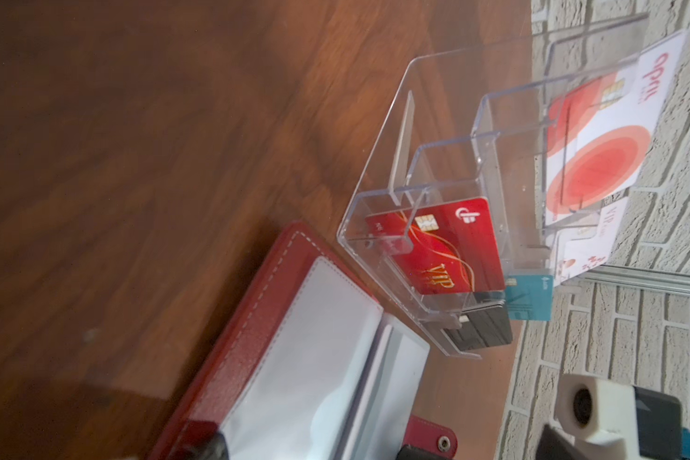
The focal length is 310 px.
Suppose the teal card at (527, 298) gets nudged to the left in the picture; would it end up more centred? yes
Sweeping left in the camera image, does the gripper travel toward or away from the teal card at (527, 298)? away from
